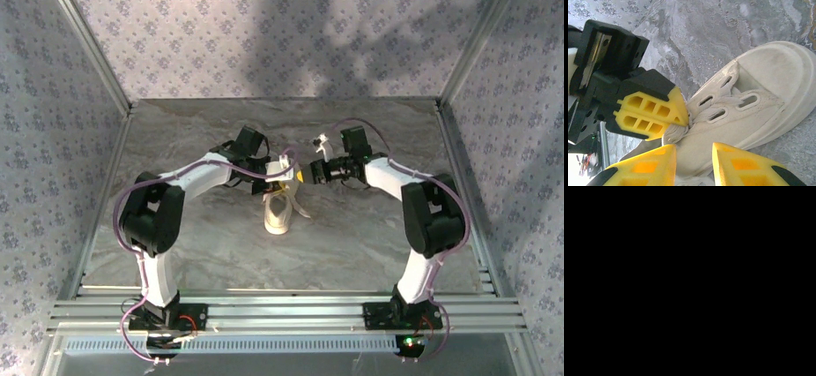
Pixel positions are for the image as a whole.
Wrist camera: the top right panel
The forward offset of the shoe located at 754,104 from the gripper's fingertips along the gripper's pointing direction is 2 inches.
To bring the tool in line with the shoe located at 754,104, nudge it right.
